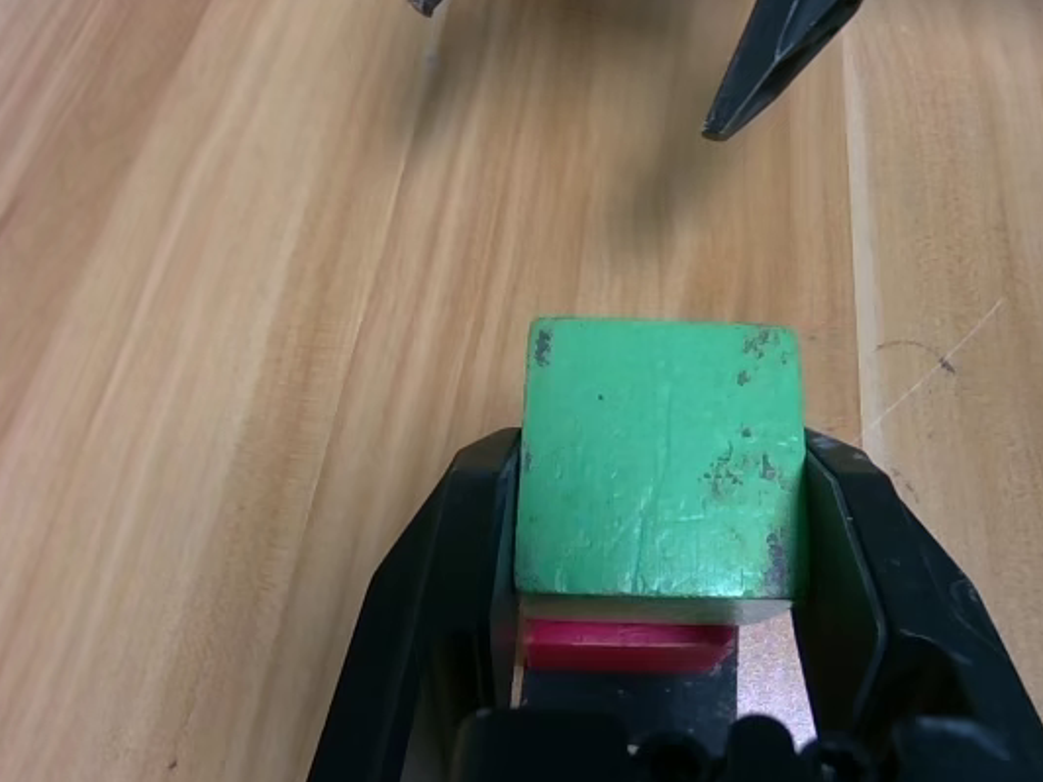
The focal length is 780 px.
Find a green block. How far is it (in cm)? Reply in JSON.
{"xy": [657, 461], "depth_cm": 10.7}
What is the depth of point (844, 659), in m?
0.09
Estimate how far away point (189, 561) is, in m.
0.18
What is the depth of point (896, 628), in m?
0.08
